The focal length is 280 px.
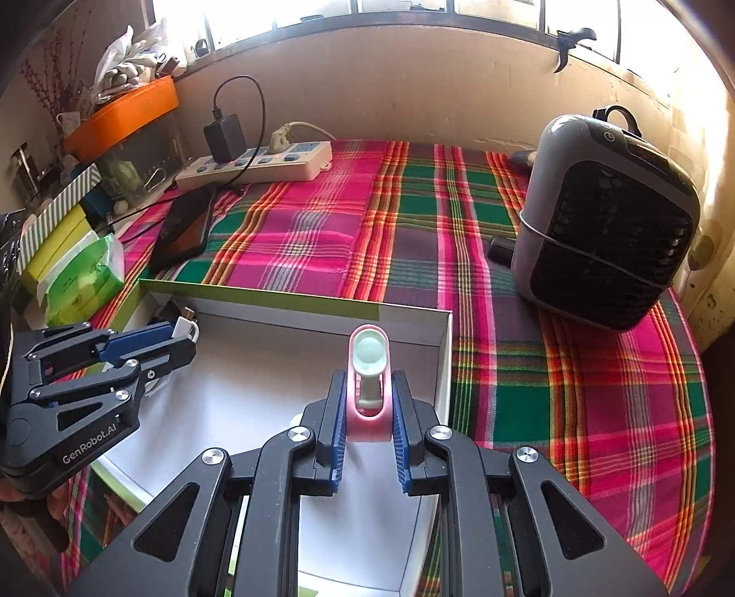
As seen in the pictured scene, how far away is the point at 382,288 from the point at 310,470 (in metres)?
0.15

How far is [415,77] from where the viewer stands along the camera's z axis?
310 millimetres

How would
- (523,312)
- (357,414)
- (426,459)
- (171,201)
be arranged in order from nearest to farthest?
(426,459) < (357,414) < (523,312) < (171,201)

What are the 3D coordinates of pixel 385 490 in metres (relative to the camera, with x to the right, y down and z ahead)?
(0.010, 0.089, 0.118)

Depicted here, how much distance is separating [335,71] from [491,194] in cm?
31.1

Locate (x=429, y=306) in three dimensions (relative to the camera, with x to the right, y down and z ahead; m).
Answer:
(0.042, -0.001, 0.185)

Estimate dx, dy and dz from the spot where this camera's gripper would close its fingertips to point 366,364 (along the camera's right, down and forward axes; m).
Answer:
(-0.001, -0.014, -0.018)

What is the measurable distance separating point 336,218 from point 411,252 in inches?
3.18

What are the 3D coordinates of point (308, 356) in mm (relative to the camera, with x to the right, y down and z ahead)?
(-34, 29, 166)

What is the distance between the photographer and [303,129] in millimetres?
371

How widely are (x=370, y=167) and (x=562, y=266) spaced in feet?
0.86

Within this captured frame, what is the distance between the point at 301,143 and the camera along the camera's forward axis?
33.5 centimetres

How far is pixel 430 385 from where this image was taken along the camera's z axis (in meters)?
0.15

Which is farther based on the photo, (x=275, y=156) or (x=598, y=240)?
(x=275, y=156)

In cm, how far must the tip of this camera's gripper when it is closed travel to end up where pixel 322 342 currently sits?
5.2

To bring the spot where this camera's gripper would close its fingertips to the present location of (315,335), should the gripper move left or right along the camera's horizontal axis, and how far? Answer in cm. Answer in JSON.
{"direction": "left", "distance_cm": 3.3}

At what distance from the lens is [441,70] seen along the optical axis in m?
0.29

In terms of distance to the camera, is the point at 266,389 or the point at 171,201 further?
the point at 171,201

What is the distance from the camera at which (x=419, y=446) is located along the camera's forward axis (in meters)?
0.07

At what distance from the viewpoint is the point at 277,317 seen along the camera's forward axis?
6.78 inches

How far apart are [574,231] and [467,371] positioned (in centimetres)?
10.1

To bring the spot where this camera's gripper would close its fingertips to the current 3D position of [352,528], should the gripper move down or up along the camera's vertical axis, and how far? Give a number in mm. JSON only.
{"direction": "down", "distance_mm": 70}

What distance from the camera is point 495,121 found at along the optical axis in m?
0.33

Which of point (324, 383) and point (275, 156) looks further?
point (275, 156)

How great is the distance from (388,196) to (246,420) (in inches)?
9.45

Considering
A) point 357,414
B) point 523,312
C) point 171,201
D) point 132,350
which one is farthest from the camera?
point 171,201

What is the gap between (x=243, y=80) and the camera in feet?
1.12
